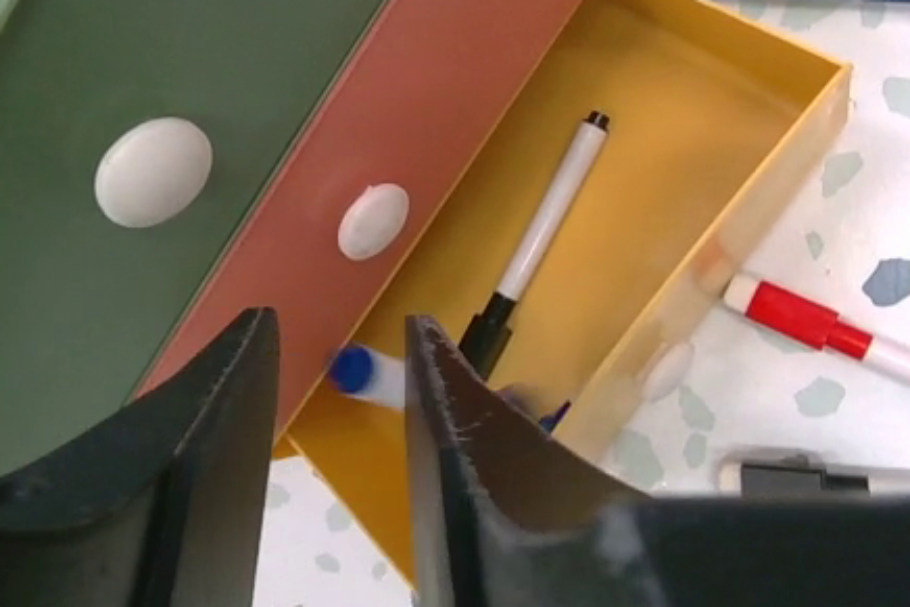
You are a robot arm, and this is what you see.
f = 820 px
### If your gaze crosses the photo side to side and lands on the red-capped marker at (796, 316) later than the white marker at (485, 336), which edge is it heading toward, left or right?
right

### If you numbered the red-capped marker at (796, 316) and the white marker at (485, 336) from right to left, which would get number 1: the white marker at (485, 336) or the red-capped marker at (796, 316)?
the red-capped marker

